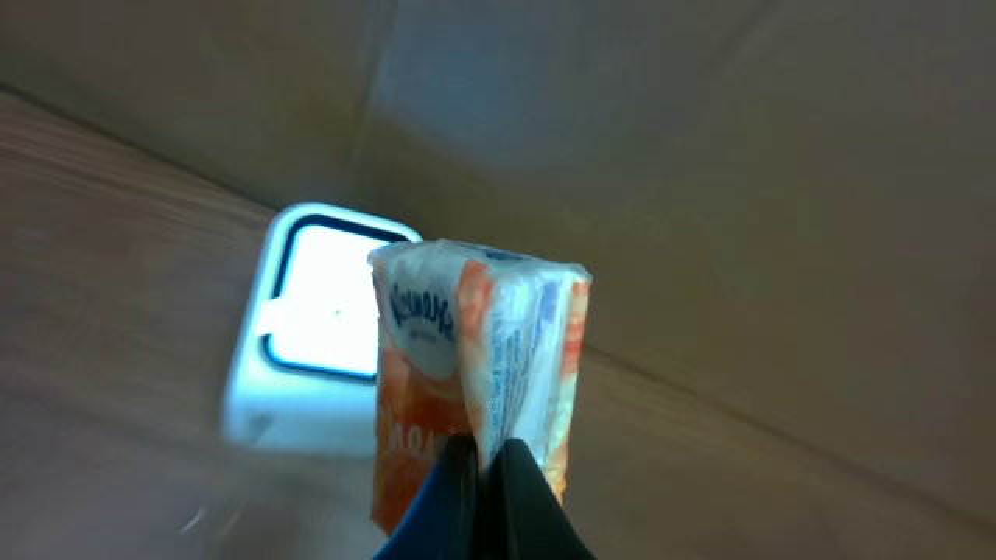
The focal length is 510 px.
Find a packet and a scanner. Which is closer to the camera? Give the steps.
Packet: at (473, 366), depth ~ 8.8 cm
Scanner: at (319, 325), depth ~ 26.1 cm
Compare the depths: 8.8 < 26.1
Closer: packet
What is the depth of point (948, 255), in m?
0.273
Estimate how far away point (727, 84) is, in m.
0.232
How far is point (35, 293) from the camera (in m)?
0.282
